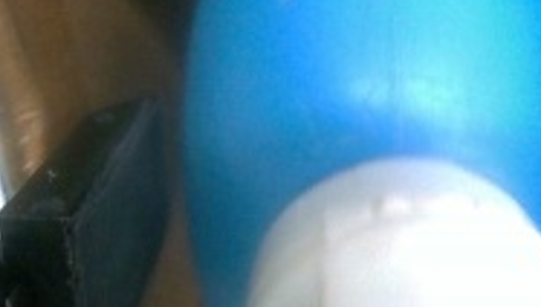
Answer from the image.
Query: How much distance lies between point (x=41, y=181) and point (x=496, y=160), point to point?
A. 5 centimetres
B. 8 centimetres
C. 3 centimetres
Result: A
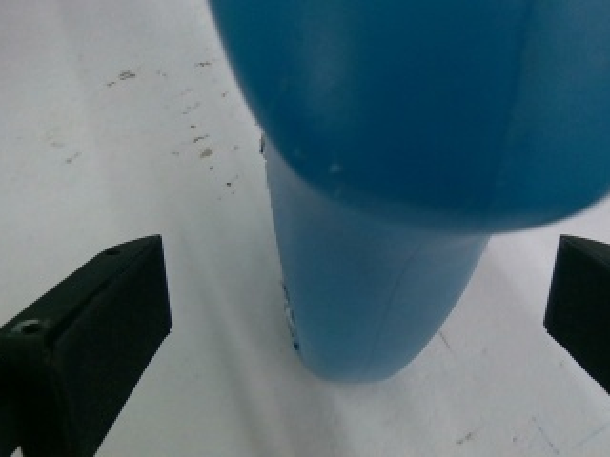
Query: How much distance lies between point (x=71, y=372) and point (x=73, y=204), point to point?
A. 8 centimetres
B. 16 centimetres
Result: B
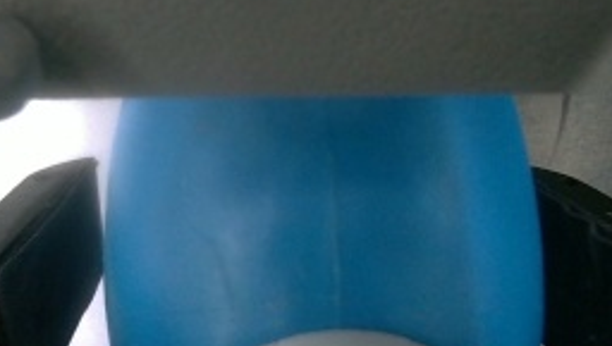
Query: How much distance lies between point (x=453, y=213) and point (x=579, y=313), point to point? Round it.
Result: 3 centimetres
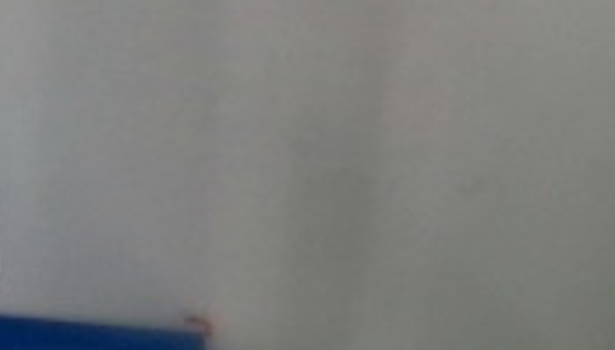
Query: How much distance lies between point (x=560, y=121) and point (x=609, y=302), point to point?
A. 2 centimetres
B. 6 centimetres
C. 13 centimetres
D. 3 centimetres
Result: B
